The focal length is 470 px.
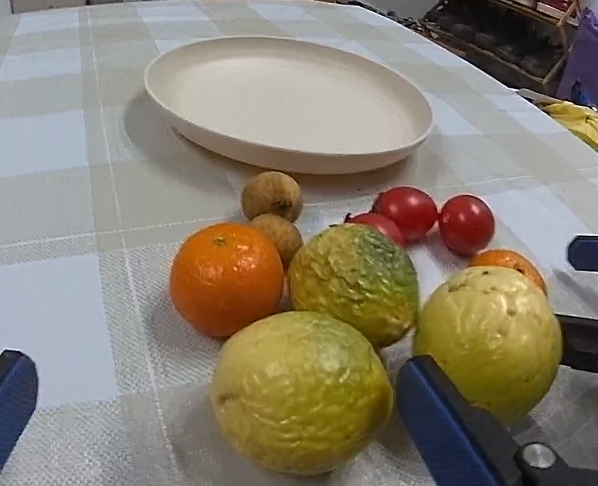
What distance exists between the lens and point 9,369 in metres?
0.09

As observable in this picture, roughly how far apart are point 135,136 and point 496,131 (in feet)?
1.10

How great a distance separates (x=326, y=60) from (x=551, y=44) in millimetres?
1760

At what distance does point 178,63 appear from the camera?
0.36 metres

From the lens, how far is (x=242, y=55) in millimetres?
419

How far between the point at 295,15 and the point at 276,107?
0.34m

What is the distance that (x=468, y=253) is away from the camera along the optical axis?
25.2 centimetres

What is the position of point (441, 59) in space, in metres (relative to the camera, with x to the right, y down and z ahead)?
(0.201, -0.243, 0.577)

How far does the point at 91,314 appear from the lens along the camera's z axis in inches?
7.42

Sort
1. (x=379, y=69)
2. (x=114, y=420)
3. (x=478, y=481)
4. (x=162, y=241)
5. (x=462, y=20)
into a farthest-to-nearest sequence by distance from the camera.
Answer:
(x=462, y=20) → (x=379, y=69) → (x=162, y=241) → (x=114, y=420) → (x=478, y=481)

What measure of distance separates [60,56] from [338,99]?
0.944ft

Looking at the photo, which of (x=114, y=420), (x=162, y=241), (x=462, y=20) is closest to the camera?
(x=114, y=420)

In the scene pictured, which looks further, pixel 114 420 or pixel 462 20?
pixel 462 20

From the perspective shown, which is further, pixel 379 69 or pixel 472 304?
pixel 379 69

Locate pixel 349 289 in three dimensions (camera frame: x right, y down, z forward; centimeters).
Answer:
(1.8, 1.6, 16.6)

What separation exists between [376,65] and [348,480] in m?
0.35

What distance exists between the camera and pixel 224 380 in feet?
0.43

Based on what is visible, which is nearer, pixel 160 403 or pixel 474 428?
pixel 474 428

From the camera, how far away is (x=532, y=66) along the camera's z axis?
1605mm

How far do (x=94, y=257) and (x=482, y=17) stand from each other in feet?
7.03

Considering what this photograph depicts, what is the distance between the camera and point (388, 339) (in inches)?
6.69

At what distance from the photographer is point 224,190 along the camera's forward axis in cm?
27.5

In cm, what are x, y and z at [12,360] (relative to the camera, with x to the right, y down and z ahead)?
(-6.6, 2.8, 9.1)
